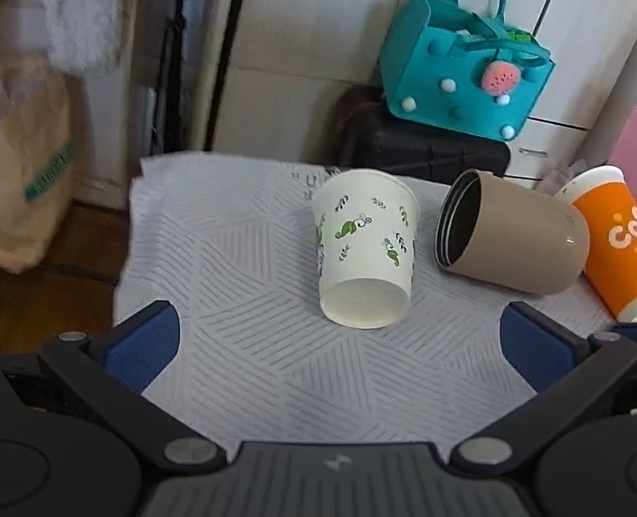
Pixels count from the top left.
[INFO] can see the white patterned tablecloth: true
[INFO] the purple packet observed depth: not in this picture
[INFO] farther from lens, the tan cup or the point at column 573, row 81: the point at column 573, row 81
